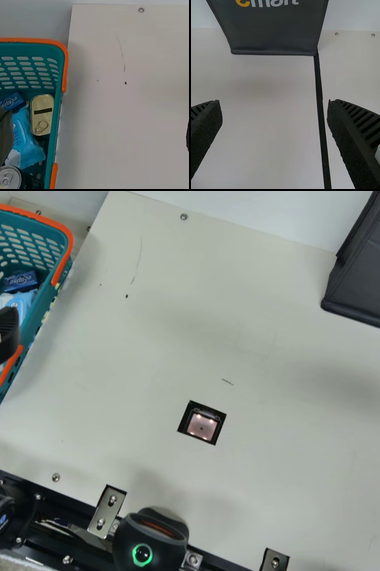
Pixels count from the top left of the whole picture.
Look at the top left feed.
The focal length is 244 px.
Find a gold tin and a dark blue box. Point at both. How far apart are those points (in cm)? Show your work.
Gold tin: at (42, 115), depth ≈ 56.3 cm
Dark blue box: at (12, 101), depth ≈ 60.6 cm
Gap in the image plane ≈ 9.3 cm
Depth gap = 60.6 - 56.3 = 4.3 cm
Total distance = √(gap in the image plane² + depth gap²) = √(9.3² + 4.3²) = 10.2 cm
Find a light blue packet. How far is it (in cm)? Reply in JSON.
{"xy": [24, 143], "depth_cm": 52.4}
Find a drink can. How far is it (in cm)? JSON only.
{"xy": [6, 183], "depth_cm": 39.7}
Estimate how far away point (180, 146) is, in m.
0.443
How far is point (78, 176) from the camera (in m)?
0.419
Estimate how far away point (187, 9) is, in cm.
59.7
